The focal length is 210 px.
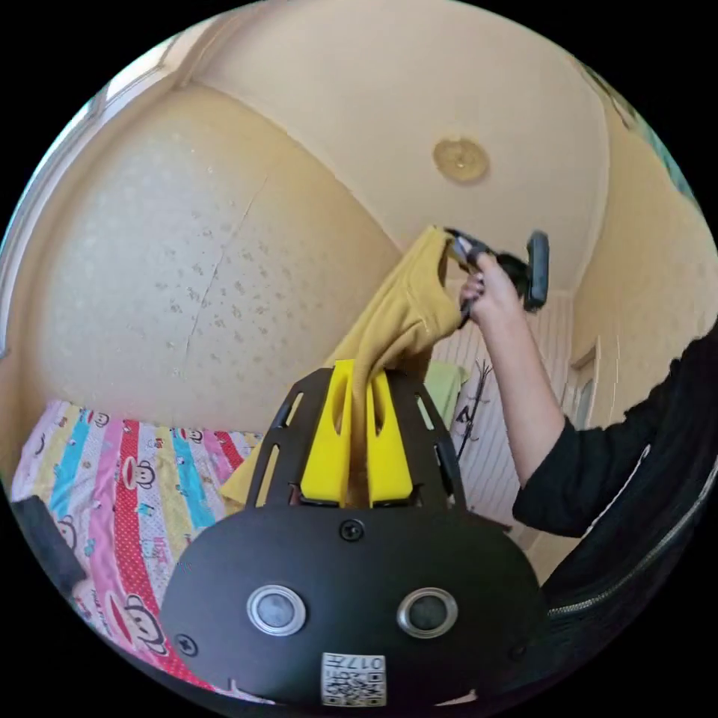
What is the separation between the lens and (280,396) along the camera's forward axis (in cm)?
166.6

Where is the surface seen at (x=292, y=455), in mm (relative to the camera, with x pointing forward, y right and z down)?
(70, -26, 32)

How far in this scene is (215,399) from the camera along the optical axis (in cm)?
128.2

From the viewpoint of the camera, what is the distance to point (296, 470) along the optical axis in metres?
0.07

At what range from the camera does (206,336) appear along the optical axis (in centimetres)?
118.0

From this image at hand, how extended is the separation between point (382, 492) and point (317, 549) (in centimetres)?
2.8

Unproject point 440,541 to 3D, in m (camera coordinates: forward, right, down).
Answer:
(0.042, 0.021, 0.047)

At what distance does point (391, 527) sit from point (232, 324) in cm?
160.2

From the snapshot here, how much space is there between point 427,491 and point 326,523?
34mm

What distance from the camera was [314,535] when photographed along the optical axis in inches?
1.74

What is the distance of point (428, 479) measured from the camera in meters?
0.06

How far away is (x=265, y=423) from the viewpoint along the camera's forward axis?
1.61 metres

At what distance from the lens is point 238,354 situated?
4.501 feet

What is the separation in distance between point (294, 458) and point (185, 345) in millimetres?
1537

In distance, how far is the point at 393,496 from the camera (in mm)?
61

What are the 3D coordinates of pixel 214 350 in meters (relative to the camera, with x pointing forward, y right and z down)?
(1.236, -1.039, -0.110)
